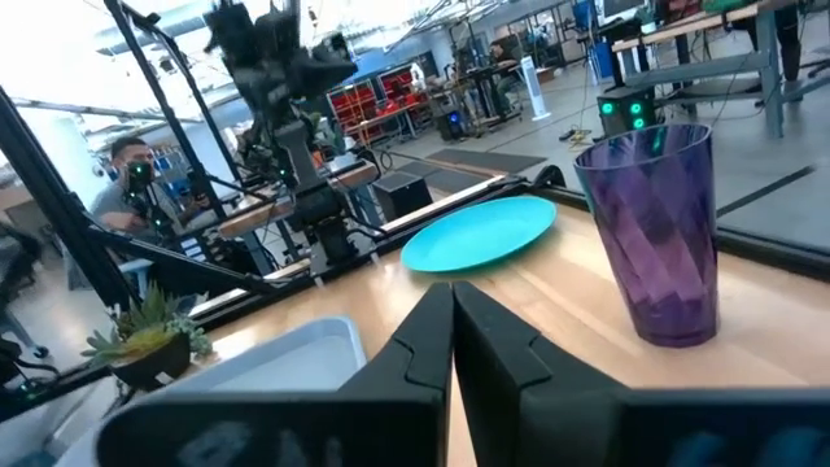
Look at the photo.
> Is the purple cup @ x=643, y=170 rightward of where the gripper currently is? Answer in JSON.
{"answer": true}
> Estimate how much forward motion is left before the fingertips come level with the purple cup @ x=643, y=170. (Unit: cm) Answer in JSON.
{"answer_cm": 17.1}
